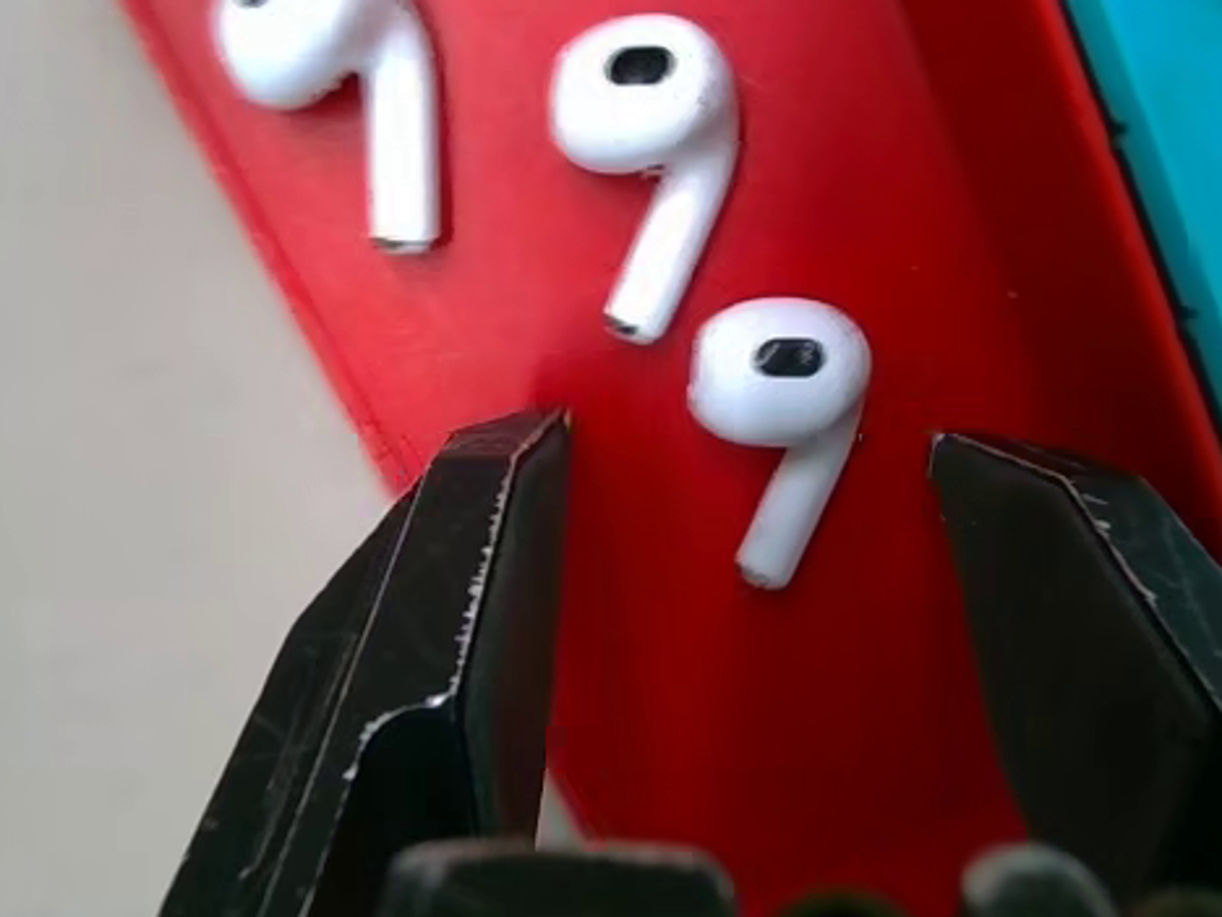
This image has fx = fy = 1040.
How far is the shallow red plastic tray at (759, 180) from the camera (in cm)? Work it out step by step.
True size: about 7.8 cm
Edges: (353, 417), (1055, 8)
Apparent size = sqrt((1055 - 353)^2 + (417 - 8)^2) = 812 px
Depth = focal length * true size / apparent size = 1040 * 7.8 / 812 = 10.0 cm
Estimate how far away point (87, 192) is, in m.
0.103
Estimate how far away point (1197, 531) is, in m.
0.091
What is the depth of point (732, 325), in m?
0.103
